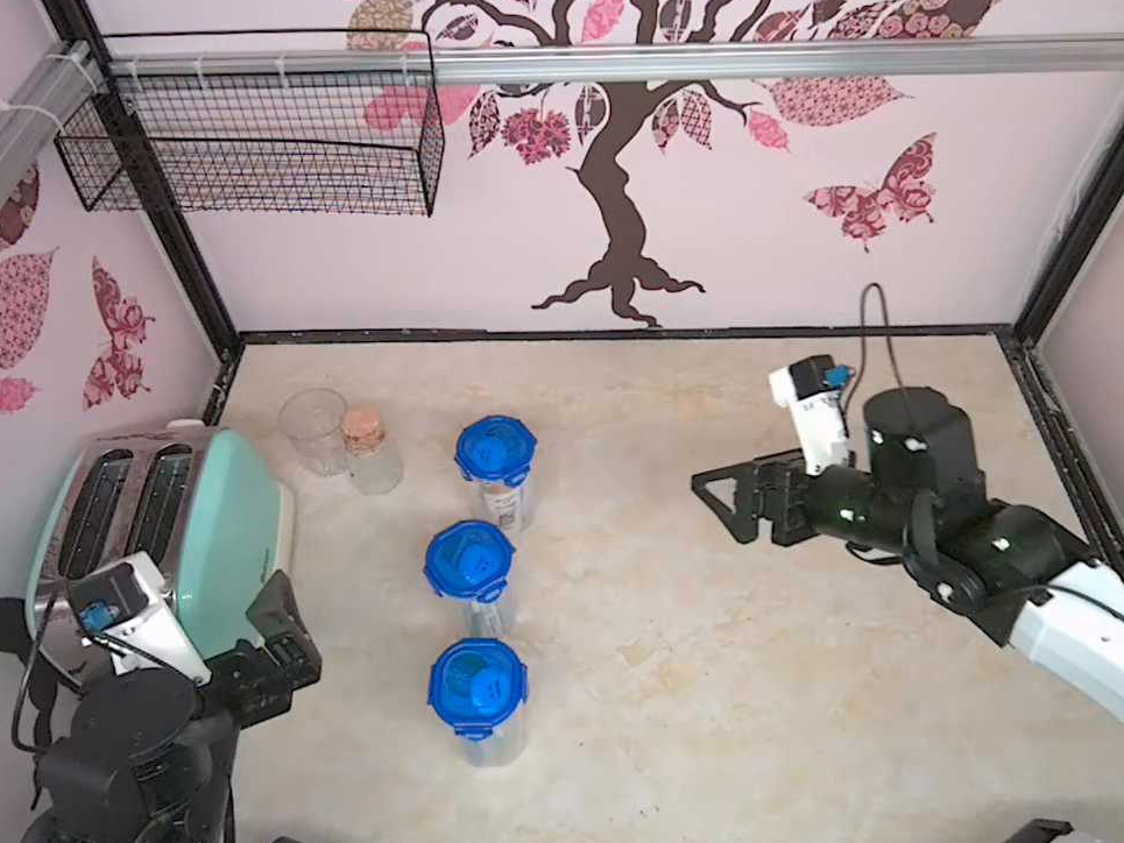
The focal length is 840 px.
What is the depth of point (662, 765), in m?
0.856
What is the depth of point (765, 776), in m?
0.849
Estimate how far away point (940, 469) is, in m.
0.559
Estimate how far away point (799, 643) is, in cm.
94.1
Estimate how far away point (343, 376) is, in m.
1.205
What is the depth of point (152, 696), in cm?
43.6
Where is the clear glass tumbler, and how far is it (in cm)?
(313, 419), 108.8 cm
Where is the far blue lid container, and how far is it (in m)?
(499, 454), 0.927 m
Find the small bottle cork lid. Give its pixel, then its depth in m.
(363, 430), 0.993 m
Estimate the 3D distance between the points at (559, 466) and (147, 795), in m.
0.725
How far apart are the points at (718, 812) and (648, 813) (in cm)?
6.8
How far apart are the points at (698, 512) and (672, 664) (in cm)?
20.6
